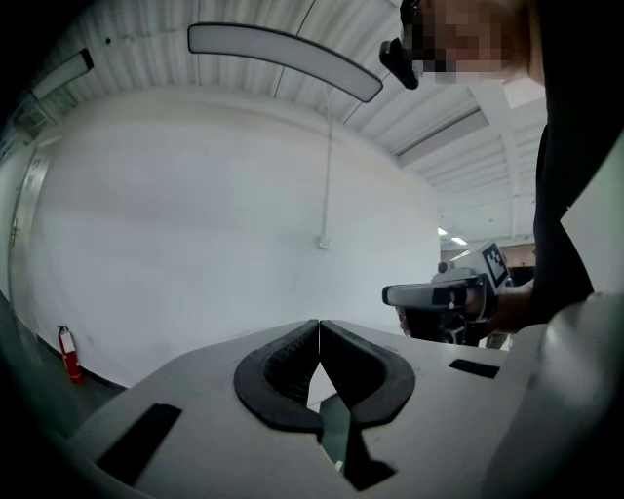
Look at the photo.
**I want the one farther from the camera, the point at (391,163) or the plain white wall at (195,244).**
point at (391,163)

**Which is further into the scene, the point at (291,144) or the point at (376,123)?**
point at (376,123)

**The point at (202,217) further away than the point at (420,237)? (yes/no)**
No

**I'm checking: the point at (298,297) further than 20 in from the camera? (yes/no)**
Yes

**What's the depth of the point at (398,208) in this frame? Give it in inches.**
56.0

